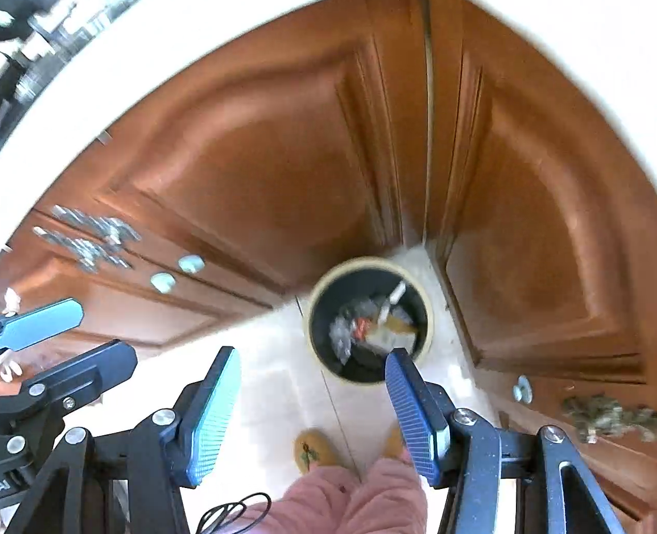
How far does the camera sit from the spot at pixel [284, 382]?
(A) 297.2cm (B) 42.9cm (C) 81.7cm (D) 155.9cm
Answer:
(C)
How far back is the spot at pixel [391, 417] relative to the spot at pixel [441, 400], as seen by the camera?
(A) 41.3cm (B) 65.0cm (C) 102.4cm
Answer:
(B)
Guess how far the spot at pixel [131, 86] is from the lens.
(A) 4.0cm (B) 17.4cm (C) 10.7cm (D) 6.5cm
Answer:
(B)
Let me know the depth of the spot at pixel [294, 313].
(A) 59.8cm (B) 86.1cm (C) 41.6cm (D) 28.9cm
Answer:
(B)
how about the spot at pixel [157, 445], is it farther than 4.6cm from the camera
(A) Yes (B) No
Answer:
(A)
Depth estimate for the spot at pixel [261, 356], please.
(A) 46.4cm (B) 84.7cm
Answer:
(B)
